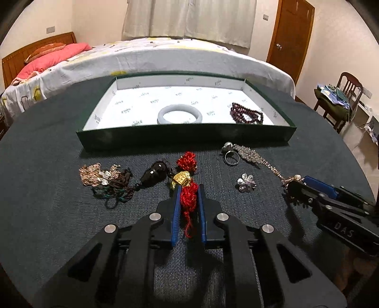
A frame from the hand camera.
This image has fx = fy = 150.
**Question:** How far away from the viewer does the point at column 226, row 186 sit?
**Answer:** around 0.150 metres

**Question:** the camera and the small silver brooch at column 246, row 185 more than 0.3 metres apart?
**Answer:** nope

**Question:** If I'm looking through this camera, how far away is the black pendant at column 155, row 174?
**Answer:** around 0.139 metres

**Question:** distance camera the point at column 272, row 194
**Answer:** around 0.146 metres

**Question:** Range to the point at column 240, row 40?
**Answer:** around 1.416 metres

**Question:** How far back from the lens is the green tray at column 184, row 140?
**Answer:** around 0.176 metres

**Question:** is the point at column 188, row 215 nearer to camera compared to the point at column 270, row 202
**Answer:** yep

**Question:** What's the distance from my viewpoint to the point at column 196, row 30?
**Answer:** around 1.315 metres

